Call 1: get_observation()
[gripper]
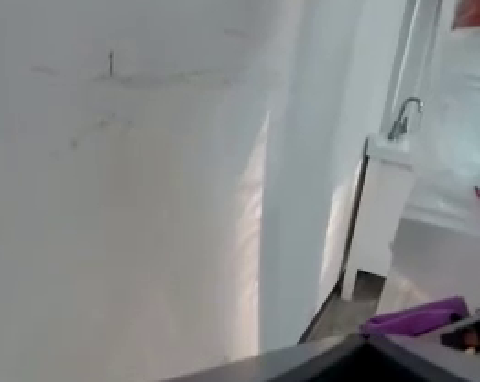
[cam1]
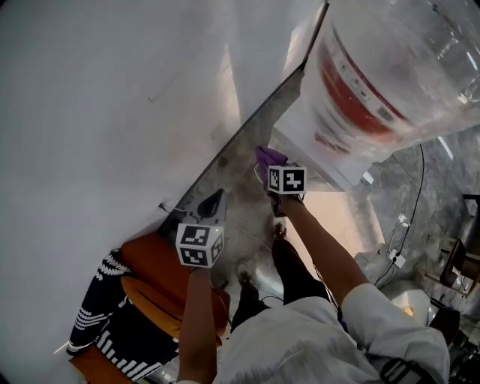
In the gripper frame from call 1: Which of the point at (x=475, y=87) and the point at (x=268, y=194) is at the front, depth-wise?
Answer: The point at (x=475, y=87).
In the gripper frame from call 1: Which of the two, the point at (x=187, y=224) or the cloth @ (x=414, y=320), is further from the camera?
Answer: The point at (x=187, y=224).
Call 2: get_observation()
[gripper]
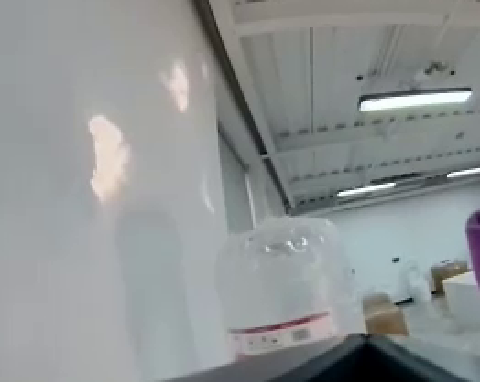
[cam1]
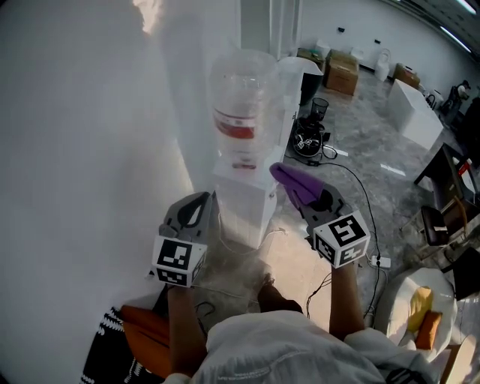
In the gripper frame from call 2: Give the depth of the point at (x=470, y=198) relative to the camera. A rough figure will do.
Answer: Roughly 360 centimetres.
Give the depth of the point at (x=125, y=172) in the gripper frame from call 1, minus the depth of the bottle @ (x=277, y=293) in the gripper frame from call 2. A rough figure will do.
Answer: -14 centimetres.
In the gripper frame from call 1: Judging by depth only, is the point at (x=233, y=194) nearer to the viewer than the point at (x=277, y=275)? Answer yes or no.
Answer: Yes.
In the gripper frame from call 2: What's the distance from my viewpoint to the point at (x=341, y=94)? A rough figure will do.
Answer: Roughly 259 centimetres.
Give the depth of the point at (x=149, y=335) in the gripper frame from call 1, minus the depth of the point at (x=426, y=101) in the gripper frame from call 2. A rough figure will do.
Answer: -176 centimetres.
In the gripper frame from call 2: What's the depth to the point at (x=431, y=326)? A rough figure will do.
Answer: Roughly 280 centimetres.
